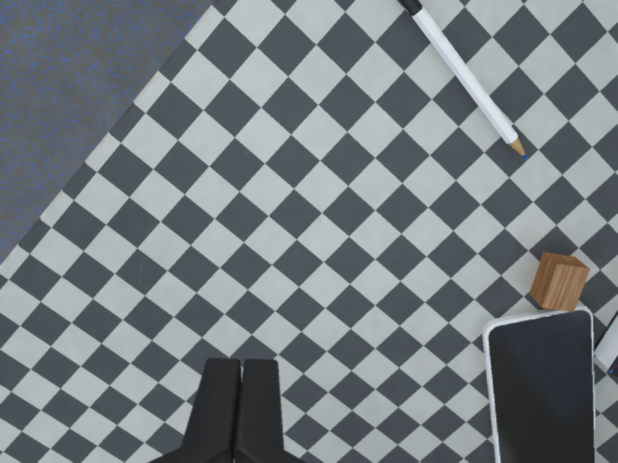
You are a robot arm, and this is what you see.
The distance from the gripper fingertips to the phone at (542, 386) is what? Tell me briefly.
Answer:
About 35.3cm from the phone at (542, 386).
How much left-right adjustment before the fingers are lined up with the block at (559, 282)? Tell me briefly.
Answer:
Roughly 18.4cm to the right for the block at (559, 282).
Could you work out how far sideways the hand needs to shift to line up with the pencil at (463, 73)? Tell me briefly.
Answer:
Just about 11.0cm to the right.
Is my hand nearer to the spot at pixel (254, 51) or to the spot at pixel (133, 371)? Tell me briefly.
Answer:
The spot at pixel (254, 51) is the nearer one.
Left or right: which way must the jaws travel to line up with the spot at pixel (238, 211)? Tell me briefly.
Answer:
Left!
